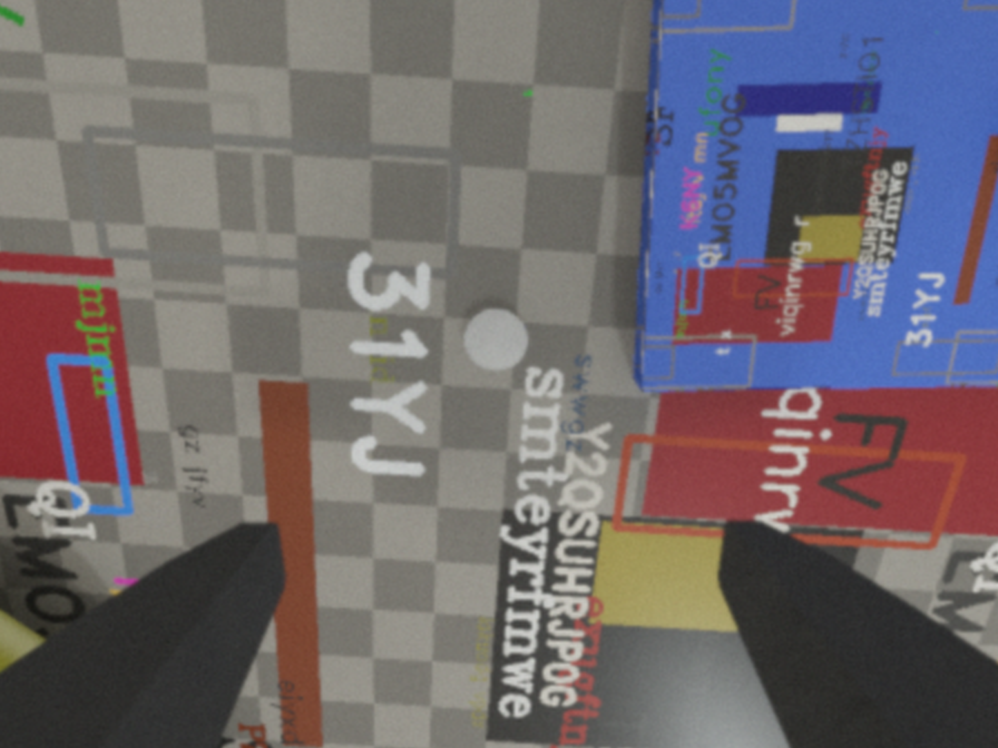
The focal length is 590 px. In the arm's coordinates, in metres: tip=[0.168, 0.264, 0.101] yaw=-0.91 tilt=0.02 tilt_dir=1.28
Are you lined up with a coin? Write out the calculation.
Coin: at (495, 339)
Spot straight below the gripper: (502, 385)
Error right in the picture ≈ -0.002 m
Error up in the picture ≈ 0.015 m
Picture right, in the arm's axes = (cos(yaw), sin(yaw)) = (cos(-0.91), sin(-0.91)) = (0.614, -0.790)
Picture up, in the arm's axes = (-sin(yaw), cos(yaw)) = (0.790, 0.614)
Move = error right · picture right + error up · picture up = -0.002 · (0.614, -0.790) + 0.015 · (0.790, 0.614) = (0.011, 0.011) m
Goal = tip + move = (0.168, 0.264) + (0.011, 0.011) = (0.179, 0.275) m
Length of the move = √(0.011² + 0.011²) = 0.016 m
Lined up (within 0.02 m)? 0.016 < 0.02, so yes
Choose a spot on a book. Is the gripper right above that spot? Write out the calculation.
Book: at (914, 107)
Spot straight below the gripper: (502, 385)
Error right in the picture ≈ 0.100 m
Error up in the picture ≈ 0.077 m
Picture right, in the arm's axes = (cos(yaw), sin(yaw)) = (cos(-0.91), sin(-0.91)) = (0.614, -0.790)
Picture up, in the arm's axes = (-sin(yaw), cos(yaw)) = (0.790, 0.614)
Move = error right · picture right + error up · picture up = 0.100 · (0.614, -0.790) + 0.077 · (0.790, 0.614) = (0.122, -0.032) m
Goal = tip + move = (0.168, 0.264) + (0.122, -0.032) = (0.290, 0.232) m
Length of the move = √(0.122² + (-0.032)²) = 0.126 m
Lined up (within 0.02 m)? 0.126 ≥ 0.02, so no
